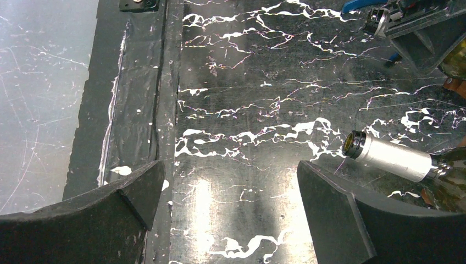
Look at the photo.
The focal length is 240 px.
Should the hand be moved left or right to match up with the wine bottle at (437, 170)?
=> Right.
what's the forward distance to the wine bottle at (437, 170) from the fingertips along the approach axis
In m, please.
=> 0.026 metres.
